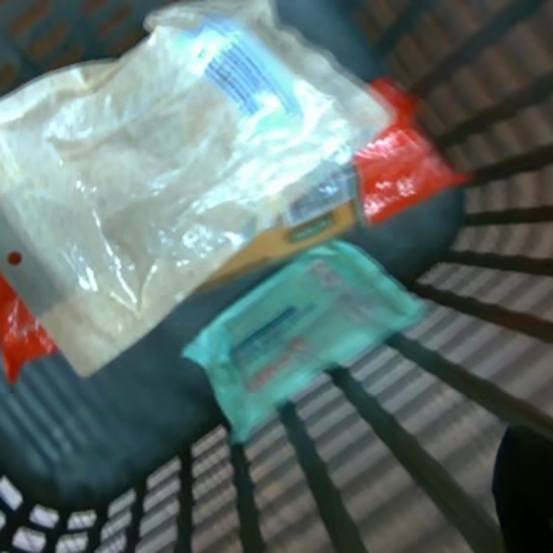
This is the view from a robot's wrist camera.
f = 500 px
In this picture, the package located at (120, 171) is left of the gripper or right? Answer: left
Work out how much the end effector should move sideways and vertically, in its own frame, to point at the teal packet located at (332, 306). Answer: 6.7 cm right, then 7.7 cm down
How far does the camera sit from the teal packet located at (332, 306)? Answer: 30.4 cm
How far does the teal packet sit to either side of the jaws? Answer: 6.7 cm right
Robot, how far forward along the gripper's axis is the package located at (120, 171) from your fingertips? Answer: 20.3 cm
